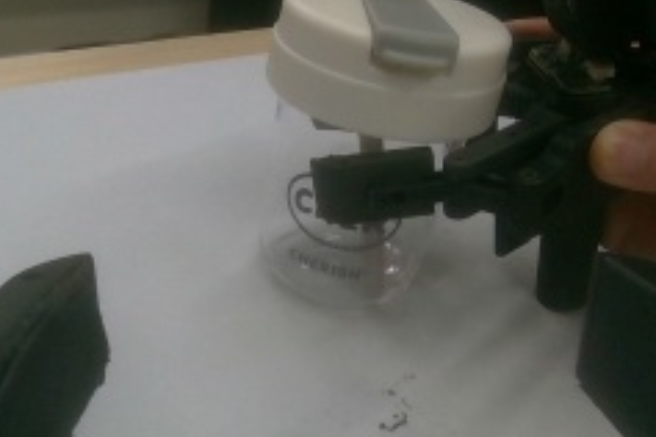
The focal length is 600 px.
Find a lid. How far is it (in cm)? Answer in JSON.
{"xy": [386, 62], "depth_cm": 17.8}
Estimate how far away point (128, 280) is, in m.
0.247
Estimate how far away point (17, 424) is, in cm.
6.8
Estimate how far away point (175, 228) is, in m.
0.281
